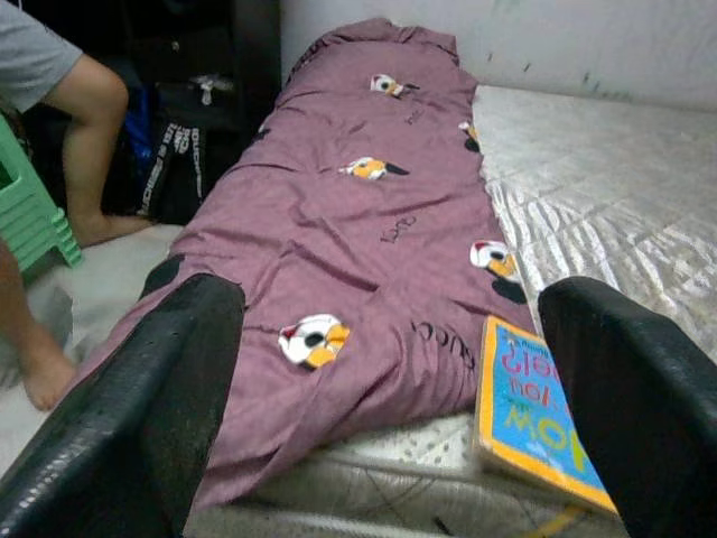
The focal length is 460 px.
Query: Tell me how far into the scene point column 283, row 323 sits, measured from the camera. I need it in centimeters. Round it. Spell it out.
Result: Fifty-two centimetres.
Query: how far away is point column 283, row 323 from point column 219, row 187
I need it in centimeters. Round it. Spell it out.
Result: Thirty-nine centimetres.
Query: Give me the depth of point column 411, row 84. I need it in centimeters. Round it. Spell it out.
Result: One hundred twenty-five centimetres.
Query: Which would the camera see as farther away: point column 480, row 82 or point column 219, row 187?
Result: Point column 480, row 82.
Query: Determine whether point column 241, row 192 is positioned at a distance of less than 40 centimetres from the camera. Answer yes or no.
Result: No.
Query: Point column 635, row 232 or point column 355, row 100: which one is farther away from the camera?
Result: Point column 355, row 100.
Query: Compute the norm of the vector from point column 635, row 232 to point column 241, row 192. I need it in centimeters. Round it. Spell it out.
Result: Sixty-nine centimetres.
